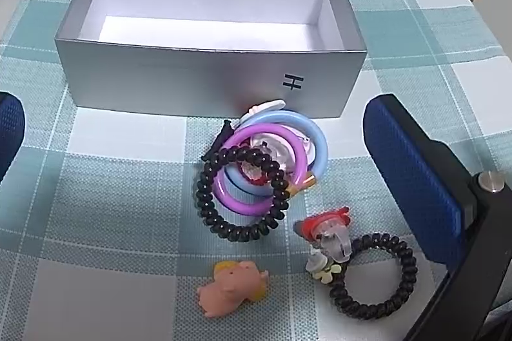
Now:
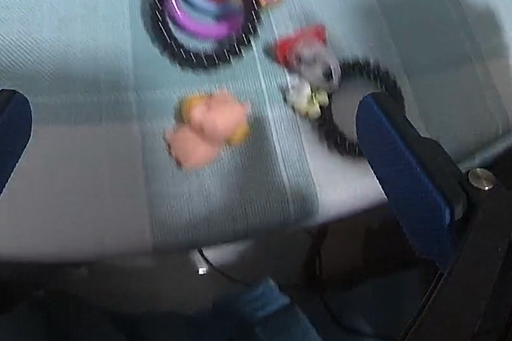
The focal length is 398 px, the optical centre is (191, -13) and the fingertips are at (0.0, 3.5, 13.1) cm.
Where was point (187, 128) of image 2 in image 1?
[214, 286]
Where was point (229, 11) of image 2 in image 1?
[266, 193]
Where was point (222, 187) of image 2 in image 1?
[236, 333]
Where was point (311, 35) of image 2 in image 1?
[335, 214]
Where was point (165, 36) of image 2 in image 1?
[208, 211]
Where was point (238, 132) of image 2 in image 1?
[256, 293]
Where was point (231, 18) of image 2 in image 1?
[266, 200]
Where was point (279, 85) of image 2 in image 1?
[301, 255]
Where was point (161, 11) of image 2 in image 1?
[207, 191]
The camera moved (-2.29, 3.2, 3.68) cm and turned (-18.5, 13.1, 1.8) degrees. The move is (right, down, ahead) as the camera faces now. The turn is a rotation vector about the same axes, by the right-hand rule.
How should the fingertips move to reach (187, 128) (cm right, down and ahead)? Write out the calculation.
Match in image 1: (214, 286)
Lens distortion: too large to triangulate
Estimated depth ~ 14.6 cm
Right of the camera ~ -0.2 cm
Down from the camera ~ 5.4 cm
From the fingertips = (right, down, depth) - fingertips = (-0.2, 5.4, 14.6) - (0.0, 3.5, 13.1) = (-0.2, 1.9, 1.5) cm
Is that point where the fingertips would close? no
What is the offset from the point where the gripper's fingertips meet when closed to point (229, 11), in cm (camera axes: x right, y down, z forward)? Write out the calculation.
Match in image 1: (266, 193)
Lens distortion: too large to triangulate
Estimated depth ~ 18.8 cm
Right of the camera = (x - centre x) * depth / focal length = (229 - 191) * 18.8 / 398 = 1.8 cm
Down from the camera = (y - centre y) * depth / focal length = (11 - (-13)) * 18.8 / 398 = 1.1 cm
From the fingertips = (right, down, depth) - fingertips = (1.8, 1.1, 18.8) - (0.0, 3.5, 13.1) = (1.8, -2.4, 5.7) cm
Is that point where the fingertips would close? no
